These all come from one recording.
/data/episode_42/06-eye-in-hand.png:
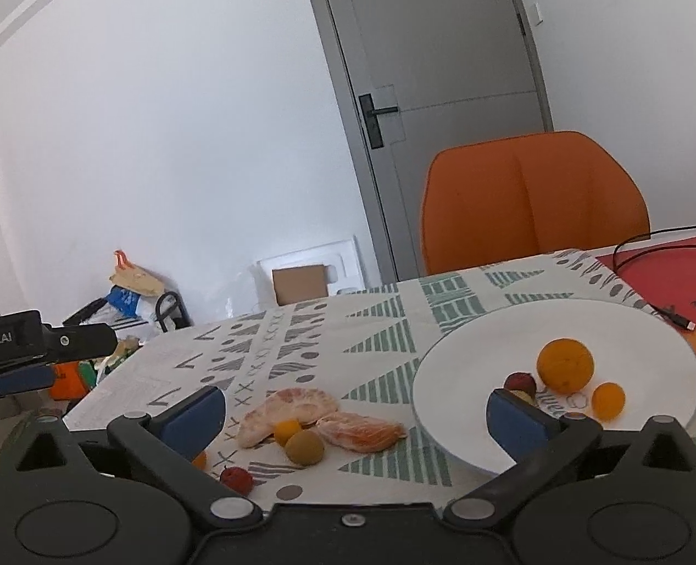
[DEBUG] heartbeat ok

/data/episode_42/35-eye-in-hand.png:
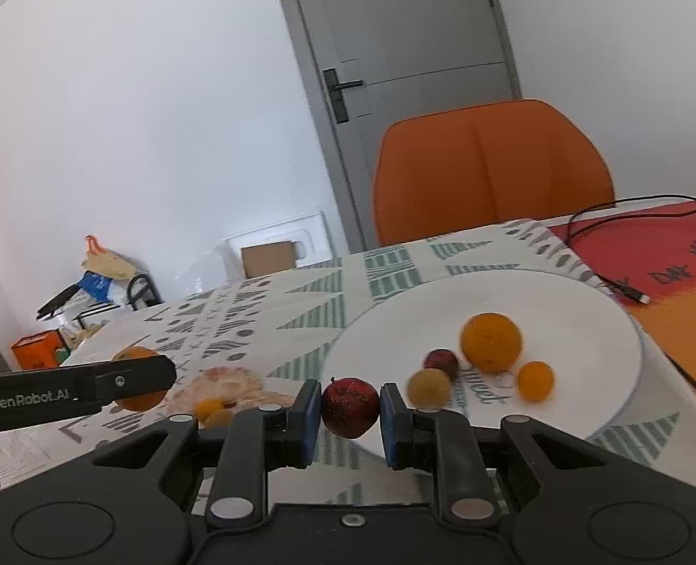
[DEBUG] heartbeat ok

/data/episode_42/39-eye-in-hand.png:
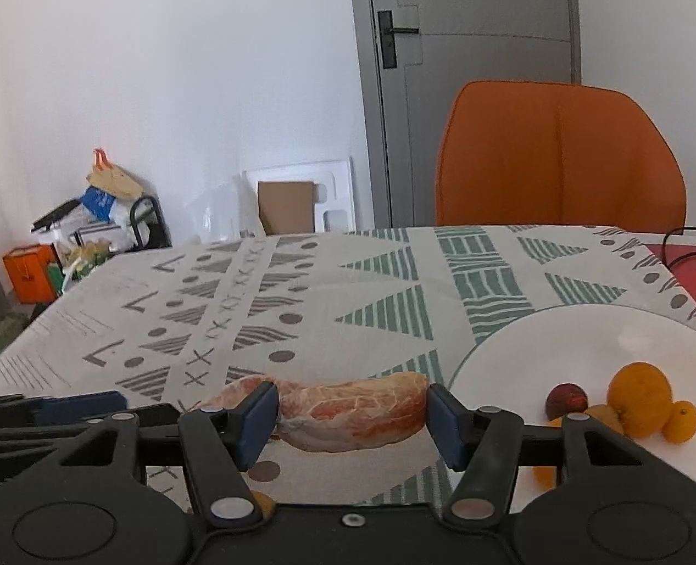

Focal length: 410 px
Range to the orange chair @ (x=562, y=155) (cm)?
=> Along the camera's viewing axis, the orange chair @ (x=562, y=155) is 63.4 centimetres out.
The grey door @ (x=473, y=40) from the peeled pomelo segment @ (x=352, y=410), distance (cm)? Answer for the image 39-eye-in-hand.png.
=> Measured point to point, the grey door @ (x=473, y=40) and the peeled pomelo segment @ (x=352, y=410) are 159.1 centimetres apart.
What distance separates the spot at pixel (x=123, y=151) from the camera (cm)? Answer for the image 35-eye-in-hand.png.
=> The photo places the spot at pixel (x=123, y=151) at a depth of 166.0 centimetres.
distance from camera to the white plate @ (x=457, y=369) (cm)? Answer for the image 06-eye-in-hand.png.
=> Relative to the camera, the white plate @ (x=457, y=369) sits at a depth of 30.2 centimetres.
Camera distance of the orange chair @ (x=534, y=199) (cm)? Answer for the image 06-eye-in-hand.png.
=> The orange chair @ (x=534, y=199) lies at roughly 76.2 centimetres from the camera.
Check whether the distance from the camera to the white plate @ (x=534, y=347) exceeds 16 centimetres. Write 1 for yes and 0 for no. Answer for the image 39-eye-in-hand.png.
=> 1
